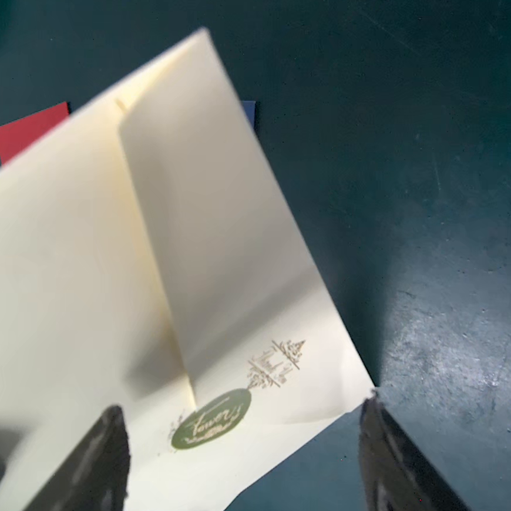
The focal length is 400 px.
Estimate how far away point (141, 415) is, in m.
0.112
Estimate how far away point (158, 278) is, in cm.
8.6
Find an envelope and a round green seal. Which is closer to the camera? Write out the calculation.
Envelope: pixel (117, 275), depth: about 8.1 cm
Round green seal: pixel (211, 422), depth: about 13.9 cm
Depths: 8.1 < 13.9
Closer: envelope
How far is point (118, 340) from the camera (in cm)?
9.1
